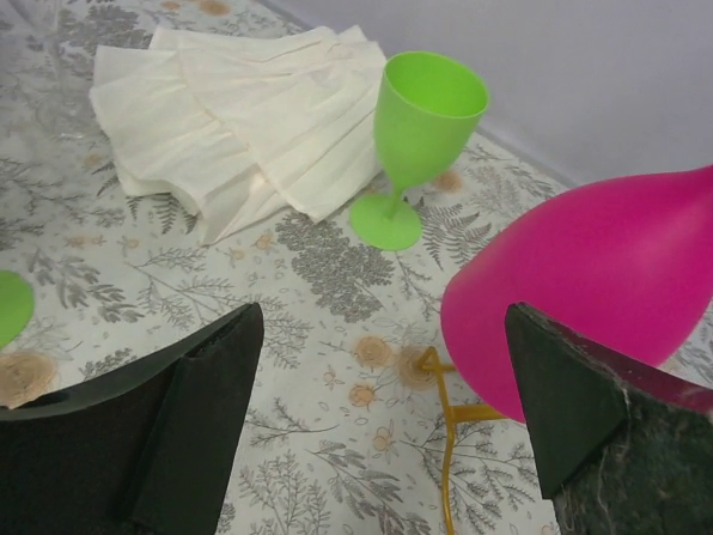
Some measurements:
Question: Would at least one of these be false in the camera view: 'the lime green goblet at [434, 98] is right of the gripper', 'the gripper is left of the lime green goblet'?
Answer: No.

Question: If the white pleated cloth at [248, 128] had to be moved to sit on the centre marker, should it go left or right?
Answer: Right.

